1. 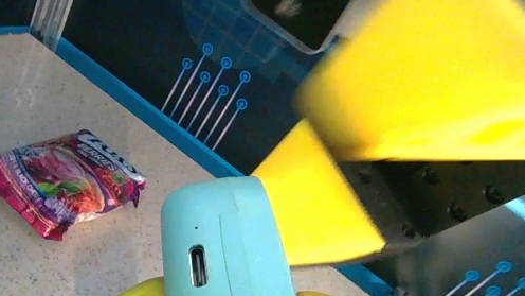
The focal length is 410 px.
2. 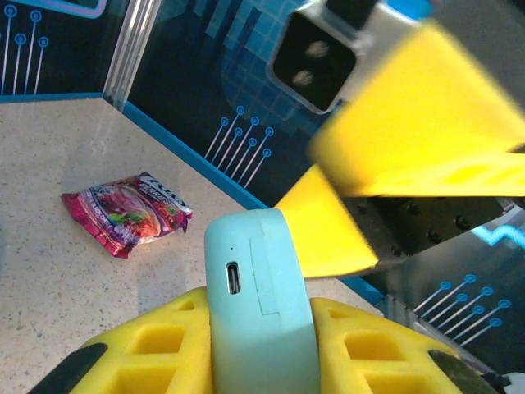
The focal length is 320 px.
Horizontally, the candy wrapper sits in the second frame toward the left.
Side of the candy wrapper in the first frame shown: left.
